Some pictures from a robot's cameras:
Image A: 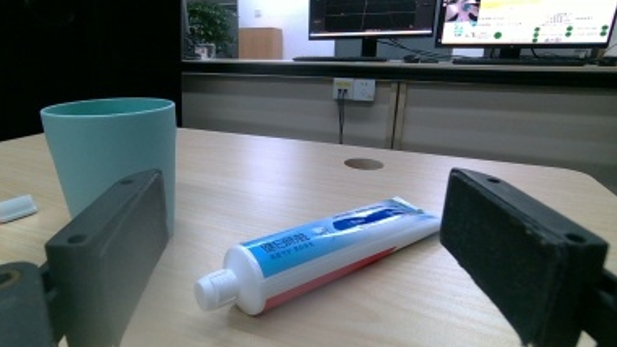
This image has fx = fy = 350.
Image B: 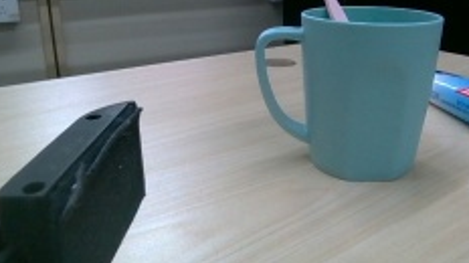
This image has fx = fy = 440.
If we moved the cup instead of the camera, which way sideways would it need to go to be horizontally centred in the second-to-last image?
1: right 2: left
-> 1
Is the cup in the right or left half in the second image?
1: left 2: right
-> 2
